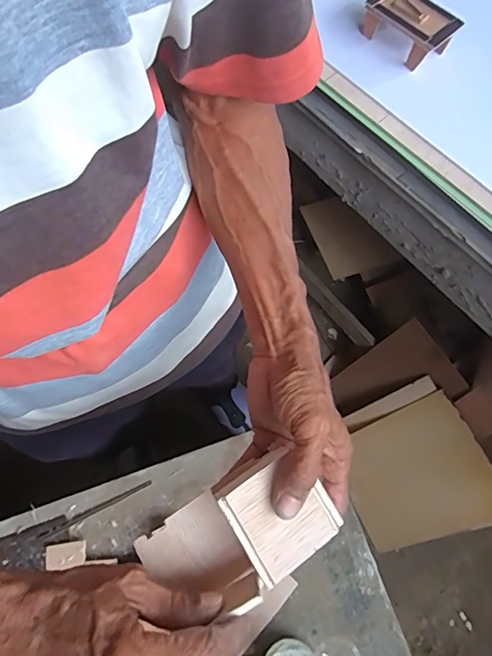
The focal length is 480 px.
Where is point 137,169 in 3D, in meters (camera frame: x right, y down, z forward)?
(-0.061, -0.090, 0.261)

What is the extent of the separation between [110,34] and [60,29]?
19 millimetres

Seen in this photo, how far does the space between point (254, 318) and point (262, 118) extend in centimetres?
15.2

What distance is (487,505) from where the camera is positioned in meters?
0.936

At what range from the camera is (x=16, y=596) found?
0.262 meters

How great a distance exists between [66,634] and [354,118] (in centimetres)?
60.2

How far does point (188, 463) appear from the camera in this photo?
633 mm

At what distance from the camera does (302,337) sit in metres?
0.346

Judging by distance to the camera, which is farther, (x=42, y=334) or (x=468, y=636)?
(x=468, y=636)

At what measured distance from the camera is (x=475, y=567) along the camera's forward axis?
1.098 metres

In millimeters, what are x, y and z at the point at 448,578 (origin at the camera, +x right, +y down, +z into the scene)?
(447, 550, 1095)

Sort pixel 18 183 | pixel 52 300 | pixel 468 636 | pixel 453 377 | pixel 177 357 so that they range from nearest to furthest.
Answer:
pixel 18 183
pixel 52 300
pixel 177 357
pixel 453 377
pixel 468 636

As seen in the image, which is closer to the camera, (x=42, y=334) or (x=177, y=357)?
(x=42, y=334)

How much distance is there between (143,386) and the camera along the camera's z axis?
1.604 ft

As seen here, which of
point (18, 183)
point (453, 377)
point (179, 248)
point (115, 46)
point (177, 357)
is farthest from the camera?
point (453, 377)

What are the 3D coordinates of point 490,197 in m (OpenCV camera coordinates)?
(0.284, -0.152, 0.541)

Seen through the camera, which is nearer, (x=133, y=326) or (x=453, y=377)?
(x=133, y=326)

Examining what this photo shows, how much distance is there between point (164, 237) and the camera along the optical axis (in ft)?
1.221

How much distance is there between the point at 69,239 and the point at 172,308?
174 mm

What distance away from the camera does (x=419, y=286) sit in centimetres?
121.7

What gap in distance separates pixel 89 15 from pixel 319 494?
0.966ft

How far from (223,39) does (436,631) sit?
3.964ft

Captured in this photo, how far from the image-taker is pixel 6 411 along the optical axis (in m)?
0.435
